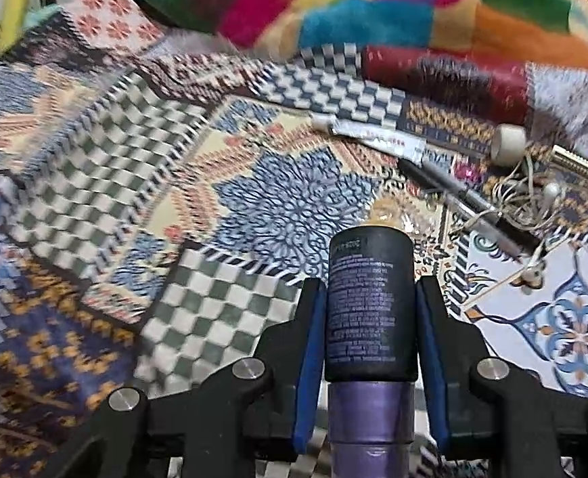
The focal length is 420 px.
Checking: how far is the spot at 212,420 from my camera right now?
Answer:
around 7.2 centimetres
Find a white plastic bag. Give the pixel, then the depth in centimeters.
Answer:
no white plastic bag in this image
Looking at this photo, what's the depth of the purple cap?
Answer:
around 9.2 centimetres
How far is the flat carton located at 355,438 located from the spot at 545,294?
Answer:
no flat carton in this image
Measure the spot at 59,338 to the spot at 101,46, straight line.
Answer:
around 48.4 centimetres
